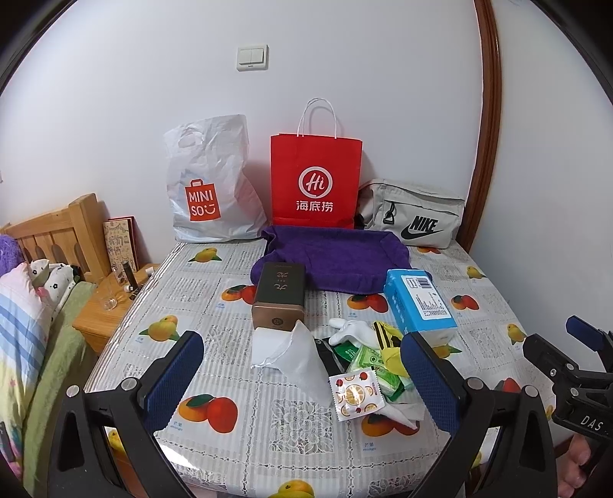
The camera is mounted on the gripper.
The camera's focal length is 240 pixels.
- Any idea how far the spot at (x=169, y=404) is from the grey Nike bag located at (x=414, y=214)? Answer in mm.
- 674 mm.
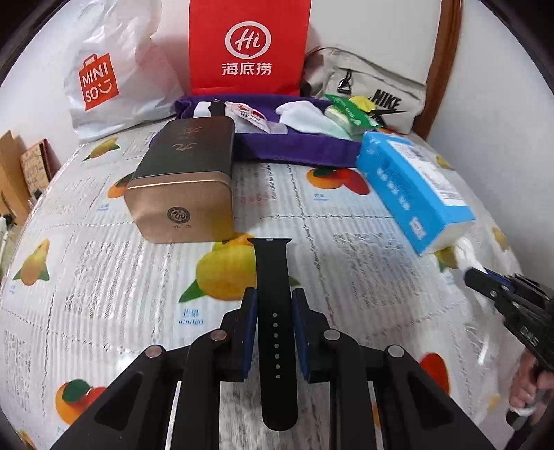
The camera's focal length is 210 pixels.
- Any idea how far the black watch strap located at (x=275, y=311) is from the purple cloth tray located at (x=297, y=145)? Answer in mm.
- 196 mm.
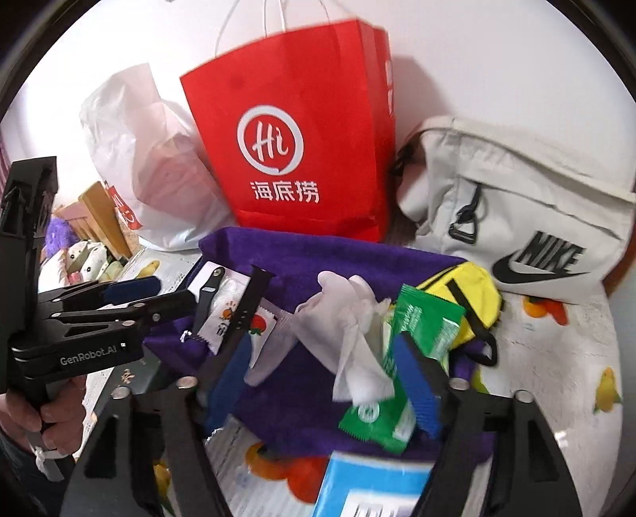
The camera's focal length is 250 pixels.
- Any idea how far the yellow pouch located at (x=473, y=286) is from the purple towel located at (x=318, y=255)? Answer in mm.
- 184 mm.
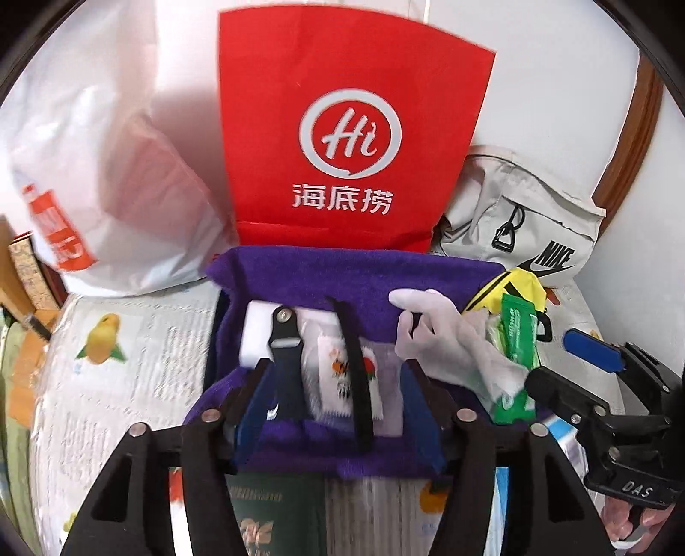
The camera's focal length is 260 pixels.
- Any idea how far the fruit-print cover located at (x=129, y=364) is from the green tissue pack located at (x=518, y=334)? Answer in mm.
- 387 mm.
